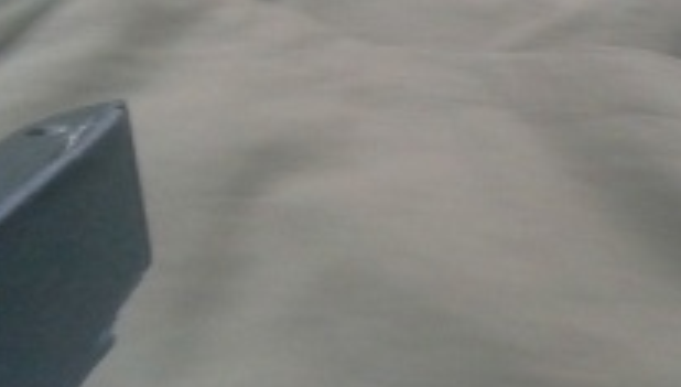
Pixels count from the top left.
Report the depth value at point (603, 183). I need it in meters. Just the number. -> 0.188
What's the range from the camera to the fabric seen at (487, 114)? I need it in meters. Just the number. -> 0.210
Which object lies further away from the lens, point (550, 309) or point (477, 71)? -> point (477, 71)
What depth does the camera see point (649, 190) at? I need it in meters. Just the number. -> 0.183
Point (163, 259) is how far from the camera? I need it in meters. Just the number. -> 0.197
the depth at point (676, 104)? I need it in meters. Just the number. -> 0.193
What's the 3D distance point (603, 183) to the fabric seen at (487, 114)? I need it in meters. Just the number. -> 0.041
